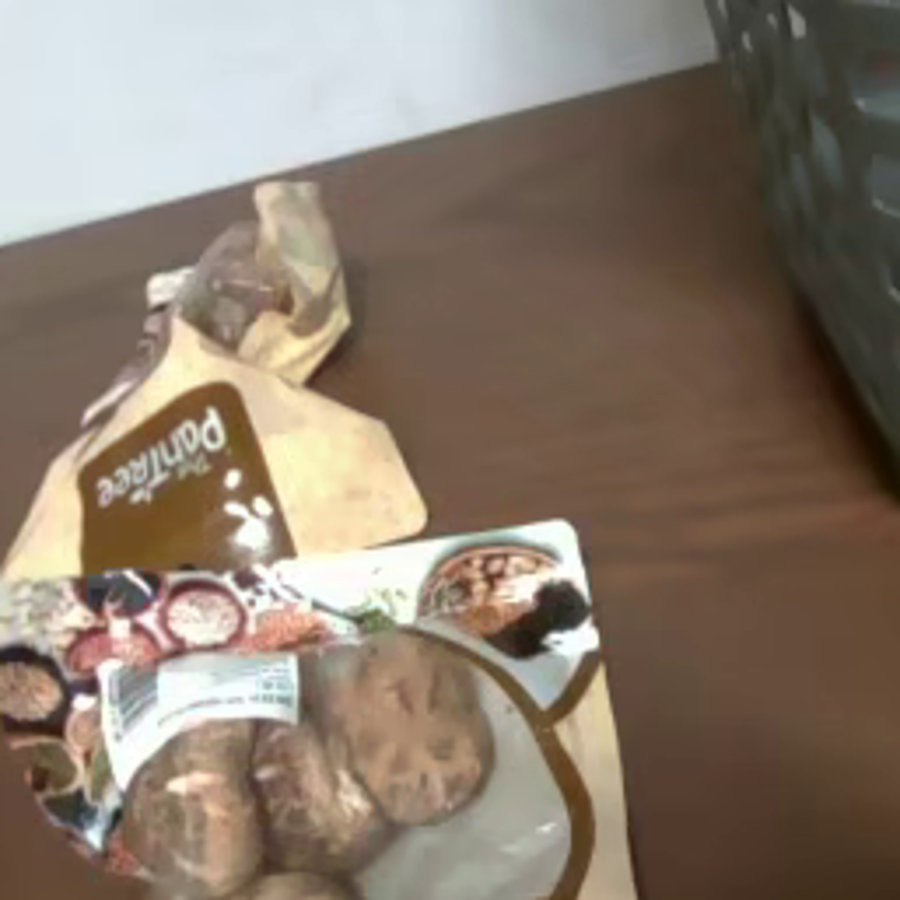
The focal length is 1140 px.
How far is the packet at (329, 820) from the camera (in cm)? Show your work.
Real span ~ 12.8 cm
Edge pixels: (73, 842), (621, 797)
Apparent span = sqrt((621 - 73)**2 + (842 - 797)**2) = 550 px
Depth = focal length * real span / apparent span = 1140 * 12.8 / 550 = 26.5 cm
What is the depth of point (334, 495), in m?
0.362
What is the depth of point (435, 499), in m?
0.382
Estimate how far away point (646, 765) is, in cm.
28.3
